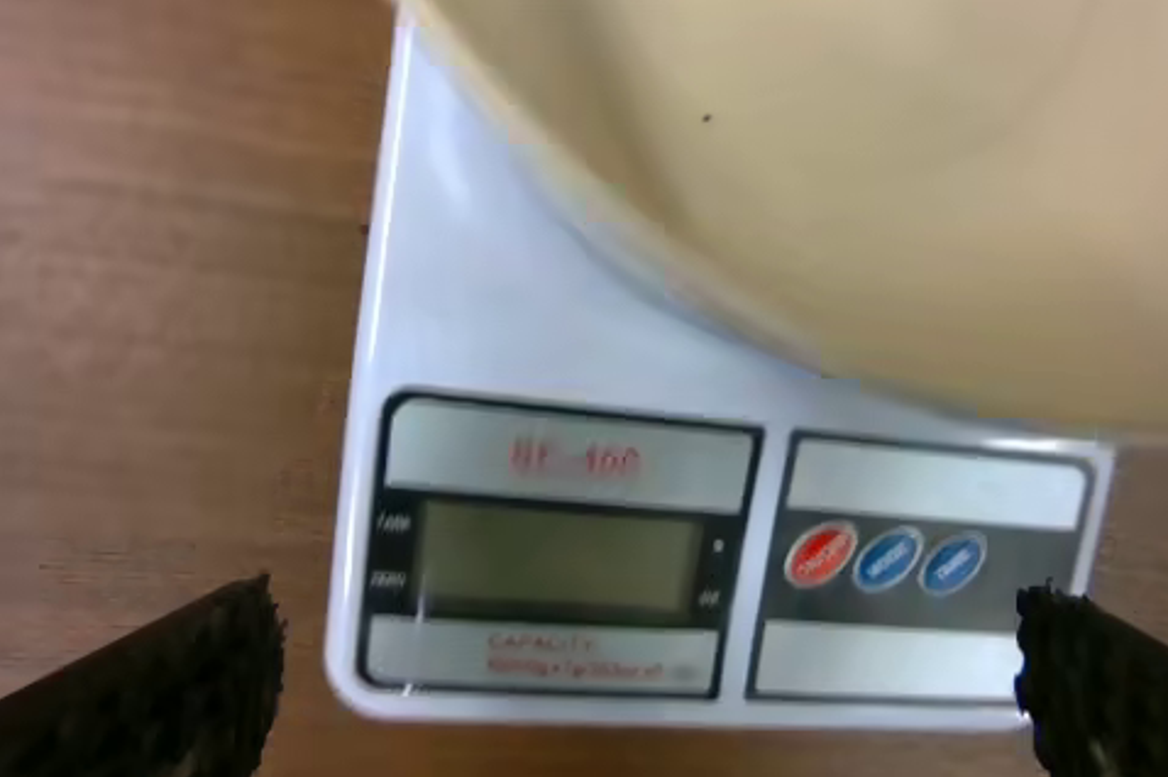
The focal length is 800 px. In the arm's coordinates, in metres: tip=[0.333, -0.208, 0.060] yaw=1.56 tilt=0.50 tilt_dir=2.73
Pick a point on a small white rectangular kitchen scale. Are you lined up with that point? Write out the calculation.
Small white rectangular kitchen scale: pixel (673, 536)
Where the gripper would land: (602, 536)
Error right in the picture: about 0.013 m
Error up in the picture: about -0.001 m
Picture right, in the arm's axes = (cos(yaw), sin(yaw)) = (cos(1.56), sin(1.56)) = (0.011, 1.000)
Picture up, in the arm's axes = (-sin(yaw), cos(yaw)) = (-1.000, 0.011)
Move = error right * picture right + error up * picture up = 0.013 * (0.011, 1.000) + (-0.001) * (-1.000, 0.011) = (0.001, 0.013) m
Goal = tip + move = (0.333, -0.208) + (0.001, 0.013) = (0.334, -0.195) m
Length of the move = sqrt(0.001^2 + 0.013^2) = 0.013 m
Lined up (within 0.02 m)? 0.013 < 0.02, so yes
